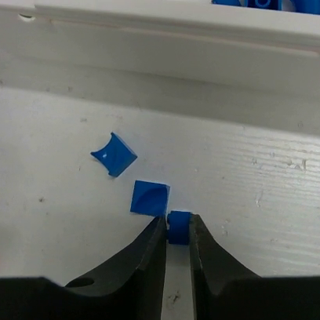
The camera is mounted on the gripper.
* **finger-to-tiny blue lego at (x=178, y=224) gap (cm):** 0.2
